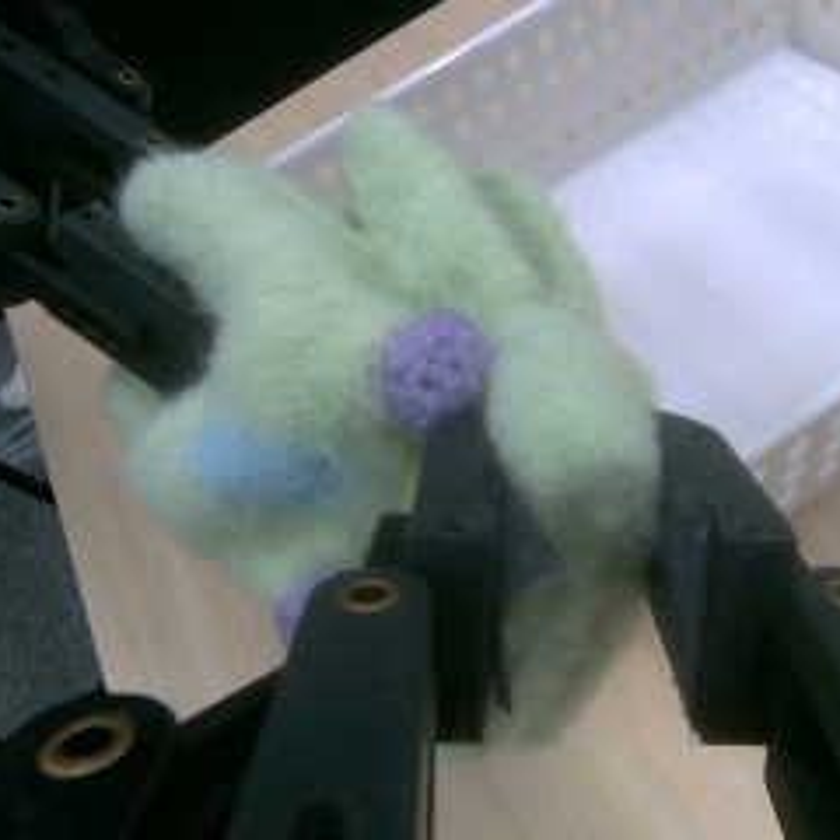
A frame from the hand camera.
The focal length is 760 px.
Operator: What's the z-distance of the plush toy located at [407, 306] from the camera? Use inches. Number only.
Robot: 3.7
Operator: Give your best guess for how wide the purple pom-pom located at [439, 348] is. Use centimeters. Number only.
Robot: 1.4
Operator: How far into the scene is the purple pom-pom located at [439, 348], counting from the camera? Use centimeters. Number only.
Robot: 8.9
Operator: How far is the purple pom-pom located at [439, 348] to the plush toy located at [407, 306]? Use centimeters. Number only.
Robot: 1.0
